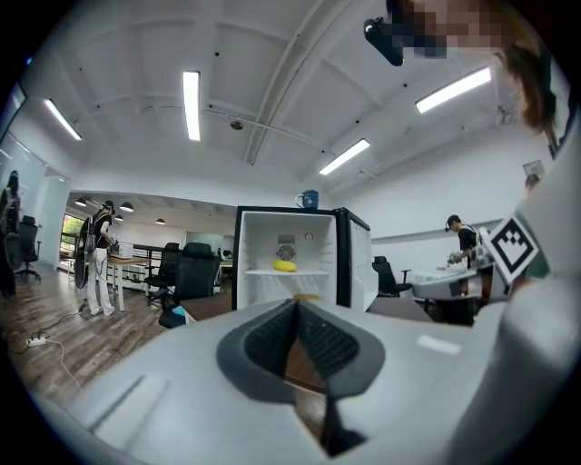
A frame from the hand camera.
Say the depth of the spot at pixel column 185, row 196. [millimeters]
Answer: 2589 millimeters
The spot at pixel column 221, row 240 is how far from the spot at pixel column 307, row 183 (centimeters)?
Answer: 370 centimeters
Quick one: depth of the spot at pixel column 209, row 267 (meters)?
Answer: 1.40 meters
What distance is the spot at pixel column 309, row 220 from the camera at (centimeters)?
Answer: 60 centimeters
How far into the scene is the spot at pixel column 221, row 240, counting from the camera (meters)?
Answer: 4.80 meters
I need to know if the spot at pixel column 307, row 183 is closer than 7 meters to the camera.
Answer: Yes
